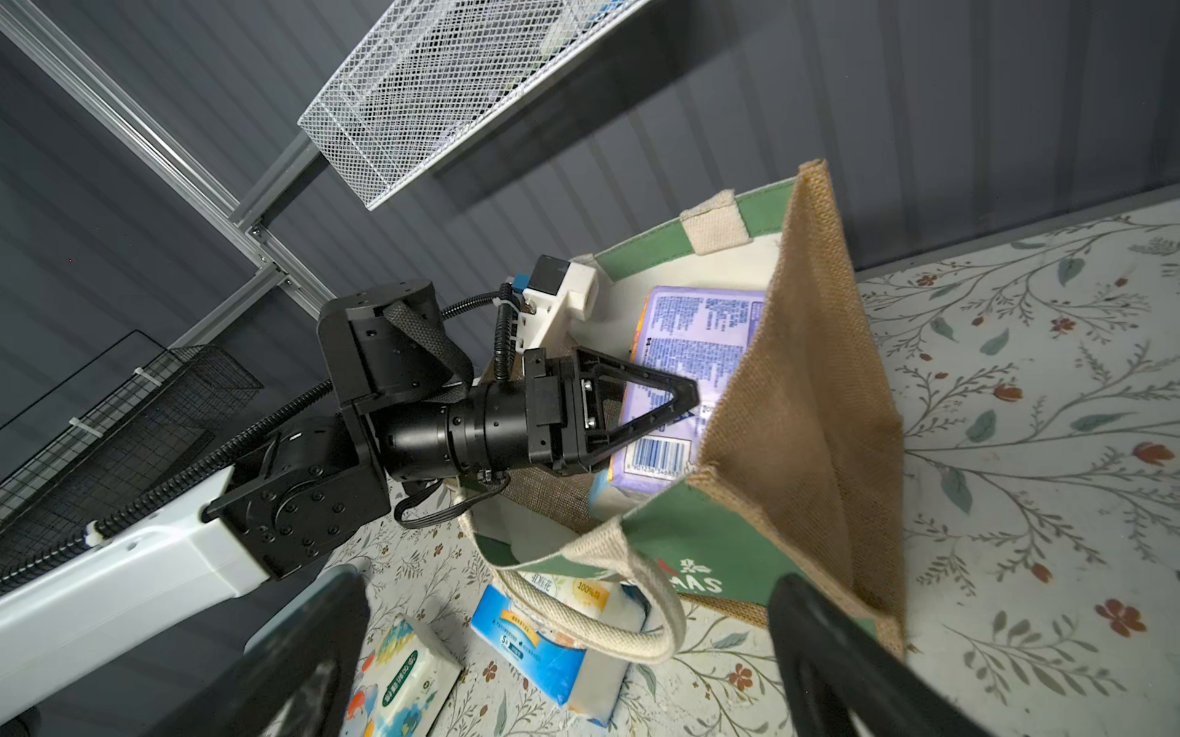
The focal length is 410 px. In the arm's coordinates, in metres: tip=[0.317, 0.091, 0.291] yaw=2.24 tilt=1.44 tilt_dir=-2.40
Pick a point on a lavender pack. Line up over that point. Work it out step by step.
Lavender pack: at (696, 325)
Going straight down, the gripper lands: below the image
Gap right in the image ≈ 0.047 m
Gap up in the image ≈ 0.182 m
Image right, in the arm's axes = (cos(yaw), sin(yaw)) = (cos(2.24), sin(2.24)) = (-0.620, 0.784)
Image up, in the arm's axes = (-sin(yaw), cos(yaw)) = (-0.784, -0.620)
Move = gap right × image right + gap up × image up = 0.047 × (-0.620, 0.784) + 0.182 × (-0.784, -0.620) = (-0.172, -0.076) m
Goal = tip + move = (0.317, 0.091) + (-0.172, -0.076) = (0.145, 0.015) m
Distance to move = √((-0.172)² + (-0.076)²) = 0.188 m
Lined up already (within 0.02 m)? 0.188 ≥ 0.02, so no
